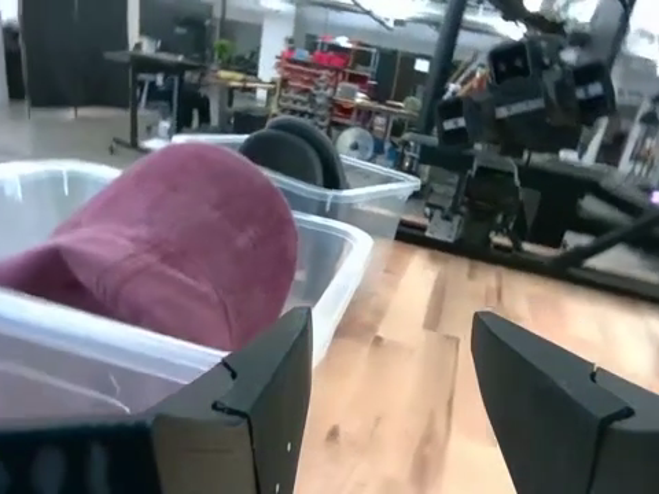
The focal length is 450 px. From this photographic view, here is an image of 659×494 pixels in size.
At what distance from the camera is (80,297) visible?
0.24 metres

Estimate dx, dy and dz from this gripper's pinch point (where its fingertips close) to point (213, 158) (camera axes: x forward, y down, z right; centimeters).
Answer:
(19.6, -8.0, -9.5)

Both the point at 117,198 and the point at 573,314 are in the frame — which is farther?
the point at 573,314

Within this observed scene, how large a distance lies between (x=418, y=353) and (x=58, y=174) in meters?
0.38

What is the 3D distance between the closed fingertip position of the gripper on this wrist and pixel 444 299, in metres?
0.52

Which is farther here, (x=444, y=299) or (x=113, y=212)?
(x=444, y=299)

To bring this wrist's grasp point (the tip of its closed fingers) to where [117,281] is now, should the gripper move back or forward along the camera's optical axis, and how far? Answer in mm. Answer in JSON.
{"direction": "forward", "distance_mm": 126}

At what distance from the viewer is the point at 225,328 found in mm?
268

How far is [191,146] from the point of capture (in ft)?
1.02

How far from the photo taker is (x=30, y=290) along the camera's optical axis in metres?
0.24

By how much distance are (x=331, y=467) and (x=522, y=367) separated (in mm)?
277

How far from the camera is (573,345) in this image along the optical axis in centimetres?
53.4

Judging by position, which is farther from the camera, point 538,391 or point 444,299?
point 444,299

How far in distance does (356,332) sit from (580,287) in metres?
0.46

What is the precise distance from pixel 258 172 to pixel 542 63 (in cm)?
38.1

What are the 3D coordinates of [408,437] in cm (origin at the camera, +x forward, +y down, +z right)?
(35.9, 15.6, 6.5)

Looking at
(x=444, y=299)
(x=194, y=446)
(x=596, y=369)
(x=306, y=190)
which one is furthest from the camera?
(x=444, y=299)

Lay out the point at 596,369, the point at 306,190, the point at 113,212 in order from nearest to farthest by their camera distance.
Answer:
1. the point at 596,369
2. the point at 113,212
3. the point at 306,190

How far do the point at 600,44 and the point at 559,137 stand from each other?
2.059 ft

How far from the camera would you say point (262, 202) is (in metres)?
0.31

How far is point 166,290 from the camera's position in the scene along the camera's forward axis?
24.1 centimetres

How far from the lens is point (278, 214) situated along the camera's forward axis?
0.31 metres

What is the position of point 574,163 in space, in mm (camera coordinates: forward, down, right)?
(1004, -195, 575)

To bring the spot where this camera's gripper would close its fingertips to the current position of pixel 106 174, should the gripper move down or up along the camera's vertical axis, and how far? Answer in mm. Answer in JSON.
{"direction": "up", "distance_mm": 81}

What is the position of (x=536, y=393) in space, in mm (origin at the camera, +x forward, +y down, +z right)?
(74, 25, 36)

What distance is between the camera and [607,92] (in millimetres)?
451

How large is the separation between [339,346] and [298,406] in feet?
1.24
